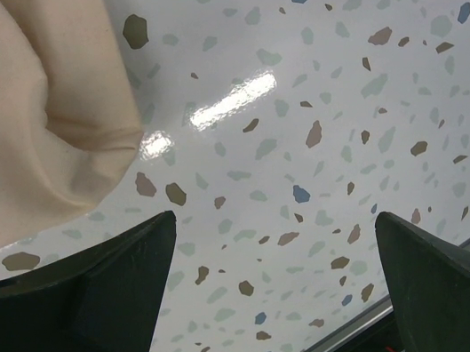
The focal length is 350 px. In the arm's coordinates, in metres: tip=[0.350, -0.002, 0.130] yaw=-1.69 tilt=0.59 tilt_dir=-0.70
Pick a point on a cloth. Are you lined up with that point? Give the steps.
Cloth: pixel (65, 128)
Going straight down, the gripper lands at: (219, 144)
Gap right in the picture ≈ -0.095 m
Gap up in the picture ≈ 0.022 m
Picture right, in the arm's axes = (cos(yaw), sin(yaw)) = (cos(-1.69), sin(-1.69)) = (-0.119, -0.993)
Picture up, in the arm's axes = (-sin(yaw), cos(yaw)) = (0.993, -0.119)
Move = gap right · picture right + gap up · picture up = -0.095 · (-0.119, -0.993) + 0.022 · (0.993, -0.119) = (0.033, 0.092) m
Target = tip + move = (0.350, -0.002) + (0.033, 0.092) = (0.383, 0.090) m
Length of the move = √(0.033² + 0.092²) = 0.098 m
Lined up (within 0.02 m)? 0.098 ≥ 0.02, so no
